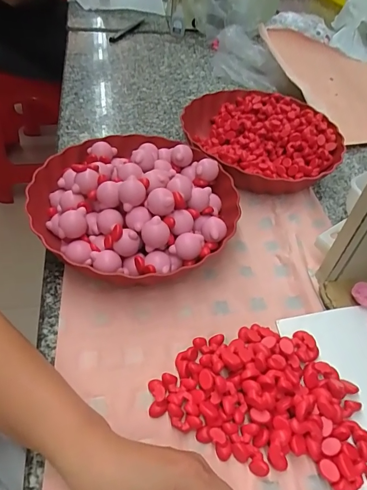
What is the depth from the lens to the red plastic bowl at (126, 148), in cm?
45.2
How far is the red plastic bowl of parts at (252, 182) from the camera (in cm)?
58.7
